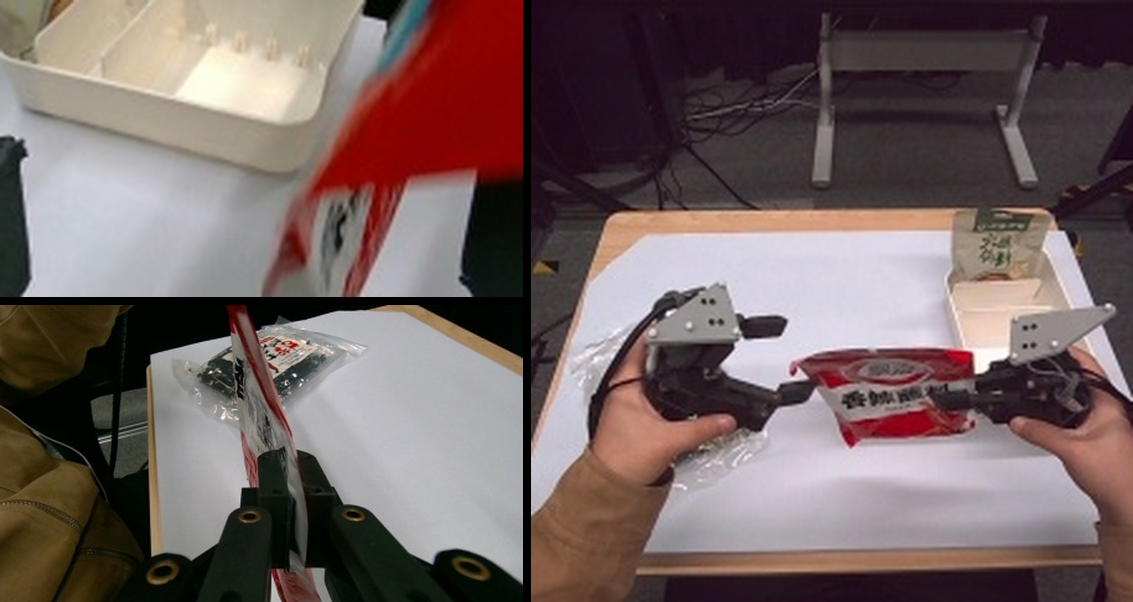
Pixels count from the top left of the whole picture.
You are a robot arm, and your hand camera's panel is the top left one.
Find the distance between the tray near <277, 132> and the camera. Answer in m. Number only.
0.380

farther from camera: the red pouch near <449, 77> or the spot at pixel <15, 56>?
spot at pixel <15, 56>

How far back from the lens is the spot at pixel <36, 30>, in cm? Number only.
42.5

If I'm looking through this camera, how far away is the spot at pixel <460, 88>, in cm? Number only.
9.8

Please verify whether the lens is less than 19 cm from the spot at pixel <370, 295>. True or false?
False

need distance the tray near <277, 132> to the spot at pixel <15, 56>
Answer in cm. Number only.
18.7

